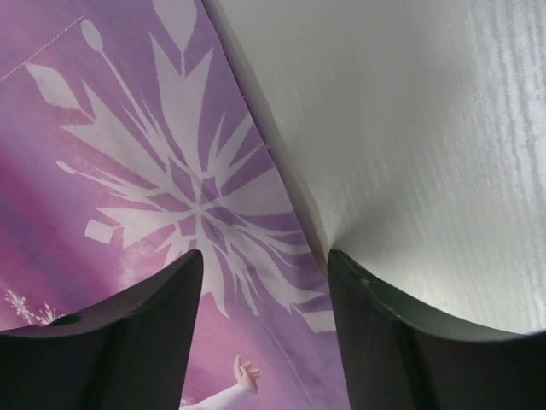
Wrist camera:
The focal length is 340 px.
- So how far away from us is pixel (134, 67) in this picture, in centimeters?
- Approx. 12.8cm.
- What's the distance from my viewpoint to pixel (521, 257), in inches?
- Approx. 4.7in.
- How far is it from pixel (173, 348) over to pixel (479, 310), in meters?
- Approx. 0.122m.
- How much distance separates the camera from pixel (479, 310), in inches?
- Approx. 5.4in.
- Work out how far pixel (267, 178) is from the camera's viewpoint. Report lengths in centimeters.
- Approx. 13.4cm.
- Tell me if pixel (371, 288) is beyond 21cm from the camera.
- No.
